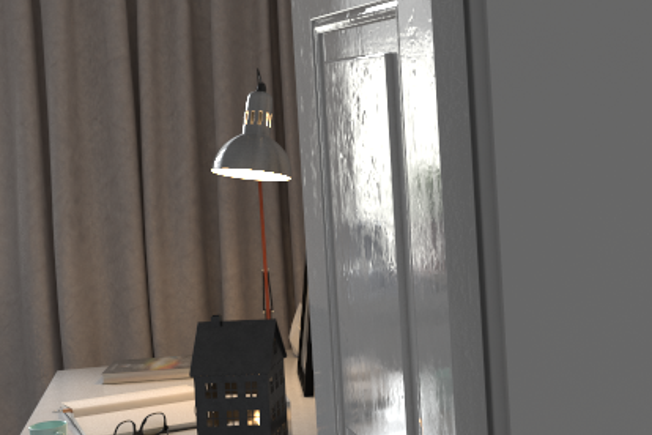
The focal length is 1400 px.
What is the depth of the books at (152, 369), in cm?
314.7
